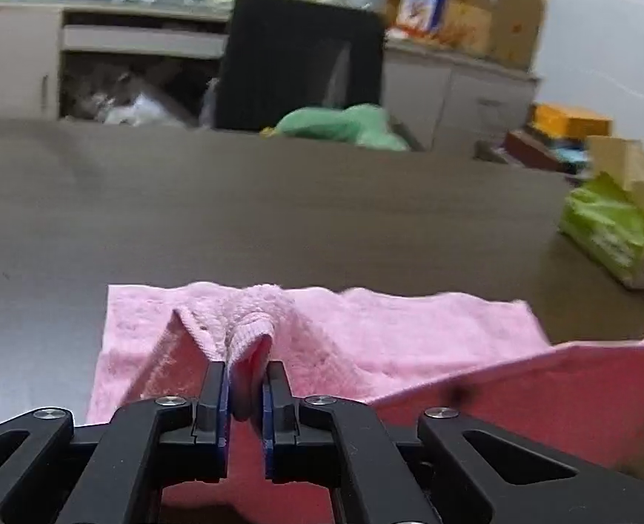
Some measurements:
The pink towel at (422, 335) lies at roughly 37.8 centimeters from the camera.
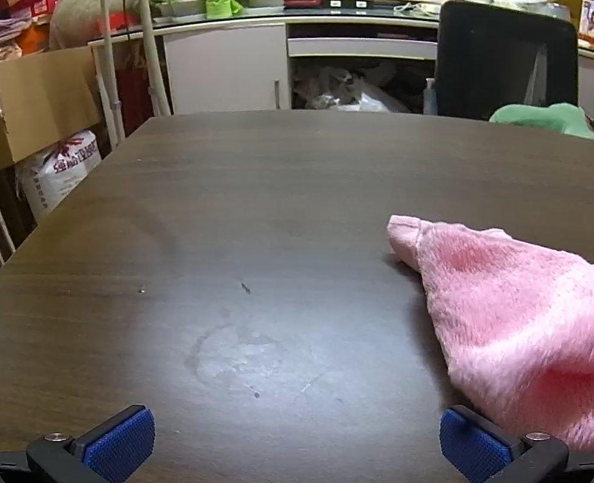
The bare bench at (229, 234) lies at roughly 30.3 centimeters from the camera.
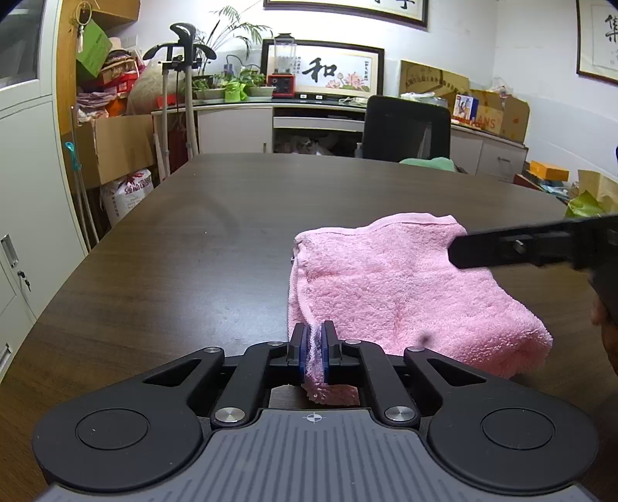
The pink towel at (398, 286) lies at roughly 19.0 centimeters from the camera.
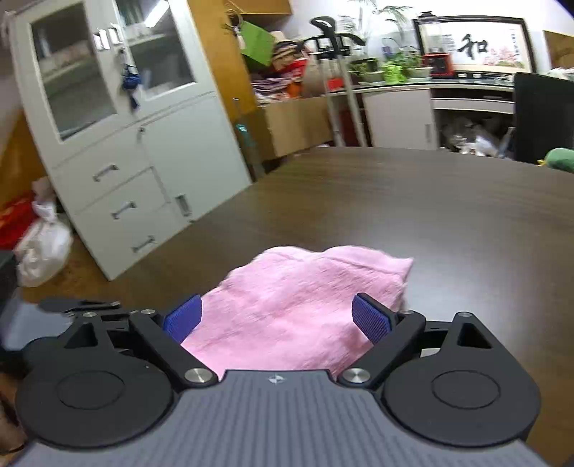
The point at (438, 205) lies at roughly 30.0 centimeters from the camera.
